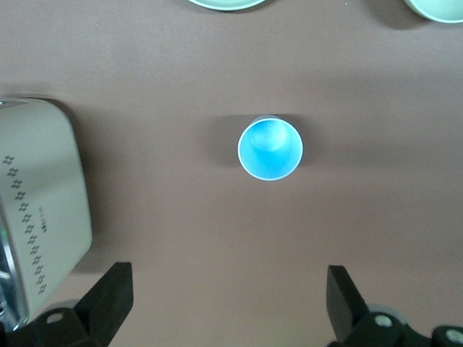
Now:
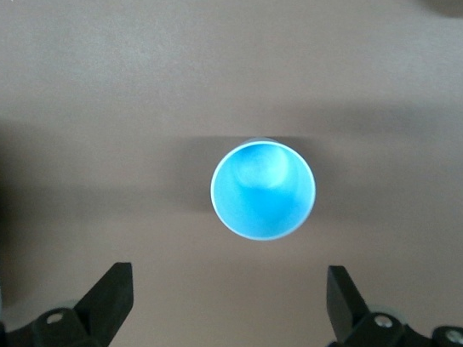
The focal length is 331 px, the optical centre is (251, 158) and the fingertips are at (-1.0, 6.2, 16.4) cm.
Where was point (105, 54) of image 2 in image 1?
[159, 60]
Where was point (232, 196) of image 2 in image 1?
[250, 155]
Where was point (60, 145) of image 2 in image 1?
[130, 123]
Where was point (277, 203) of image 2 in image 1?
[280, 159]
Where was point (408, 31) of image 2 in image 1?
[367, 39]
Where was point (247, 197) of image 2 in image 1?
[259, 156]
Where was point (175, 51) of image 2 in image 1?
[208, 57]
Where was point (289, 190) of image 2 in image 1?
[287, 150]
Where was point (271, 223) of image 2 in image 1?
[276, 170]
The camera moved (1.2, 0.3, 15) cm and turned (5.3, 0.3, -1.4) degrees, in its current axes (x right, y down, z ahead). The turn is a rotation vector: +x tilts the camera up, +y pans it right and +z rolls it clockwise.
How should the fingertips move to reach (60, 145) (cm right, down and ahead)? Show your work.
Match in image 1: (130, 123)
Lens distortion: small
Corrected for the turn = (130, 123) rotated by (-5.3, -0.3, 1.4) degrees = (129, 151)
Shift in x = 129 - 60 = 69 px
Pixels from centre = 129 - 251 = -122 px
Depth = (focal length × move right - pixels from centre × move ahead) / shift = (331 × 1.2 - (-122) × 15) / 69 = (397.2 - (-1830)) / 69 = 2227.2 / 69 = 32.3 cm
Right of the camera ≈ -18.8 cm
Down from the camera ≈ -1.3 cm
From the fingertips = (right, down, depth) - fingertips = (-18.8, -1.3, 32.3) - (-1.0, 6.2, 16.4) = (-17.8, -7.5, 15.9) cm
Between the fingers? no
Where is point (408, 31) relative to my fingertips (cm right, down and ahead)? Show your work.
Match in image 1: (367, 39)
Lens distortion: small
Corrected for the turn = (367, 39) rotated by (-5.3, -0.3, 1.4) degrees = (364, 75)
Shift in x = 364 - 408 = -44 px
Pixels from centre = 364 - 251 = 113 px
Depth = (focal length × move right - pixels from centre × move ahead) / shift = (331 × 1.2 - 113 × 15) / (-44) = (397.2 - 1695) / (-44) = -1297.8 / (-44) = 29.5 cm
Right of the camera = (x - centre x) × depth / focal length = (408 - 251) × 29.5 / 331 = 14.0 cm
Down from the camera = (y - centre y) × depth / focal length = (31 - 158) × 29.5 / 331 = -11.3 cm
From the fingertips = (right, down, depth) - fingertips = (14.0, -11.3, 29.5) - (-1.0, 6.2, 16.4) = (15.0, -17.5, 13.1) cm
Between the fingers? no
